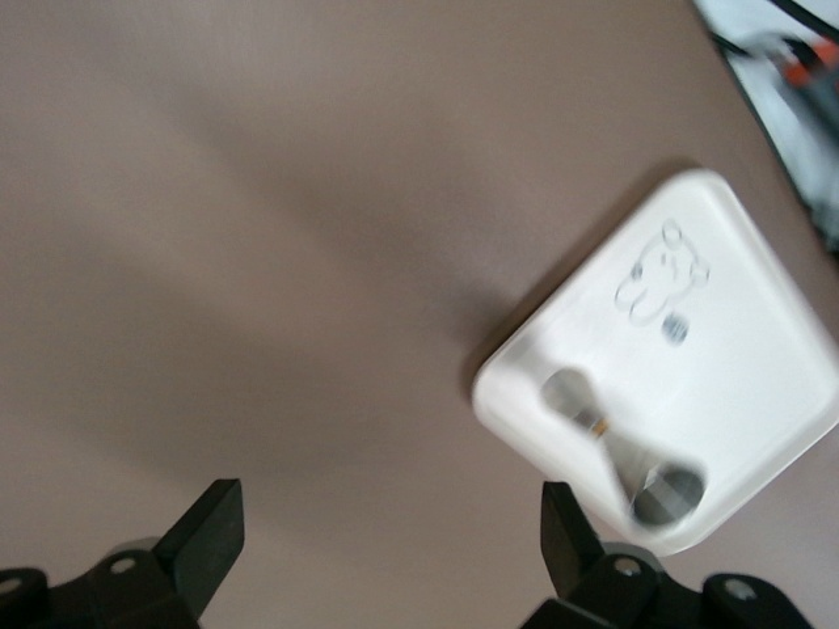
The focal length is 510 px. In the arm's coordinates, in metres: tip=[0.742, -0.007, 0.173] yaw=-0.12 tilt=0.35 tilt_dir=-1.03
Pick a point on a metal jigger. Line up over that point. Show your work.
Metal jigger: at (662, 488)
Spot straight below the gripper: (346, 325)
Offset right in the image ≈ 0.154 m
Offset up in the image ≈ -0.067 m
Image right, in the arm's axes = (cos(yaw), sin(yaw)) = (cos(-0.12), sin(-0.12)) = (0.993, -0.120)
Image up, in the arm's axes = (-sin(yaw), cos(yaw)) = (0.120, 0.993)
Move = offset right * image right + offset up * image up = 0.154 * (0.993, -0.120) + (-0.067) * (0.120, 0.993) = (0.145, -0.085) m
New position = tip + move = (0.742, -0.007) + (0.145, -0.085) = (0.887, -0.092) m
Distance to move = sqrt(0.145^2 + (-0.085)^2) = 0.168 m
Lined up before moving (within 0.02 m)? 0.168 >= 0.02, so no
